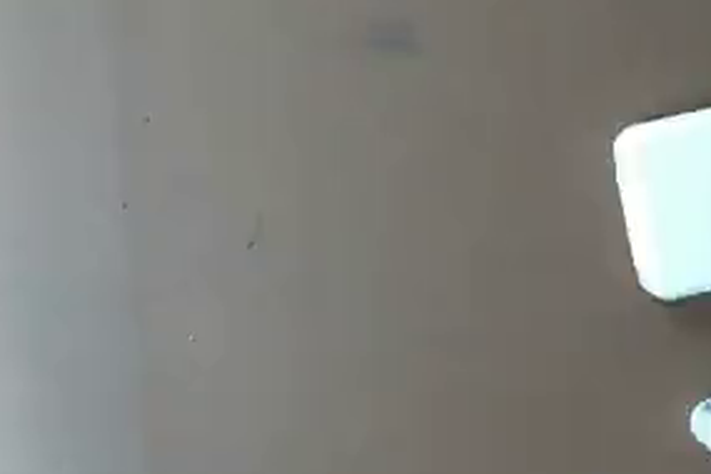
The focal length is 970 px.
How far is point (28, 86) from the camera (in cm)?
61.0
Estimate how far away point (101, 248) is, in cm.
61.9
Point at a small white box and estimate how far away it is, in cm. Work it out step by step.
Position in the image: (684, 183)
Edge pixels: (671, 118), (709, 291)
Span in the image = √((709 - 671)² + (291 - 118)²) = 177 px
Real span ≈ 10.7 cm
Depth = focal length × real span / span in the image = 970 × 10.7 / 177 = 58.6 cm
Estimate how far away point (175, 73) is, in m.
0.61
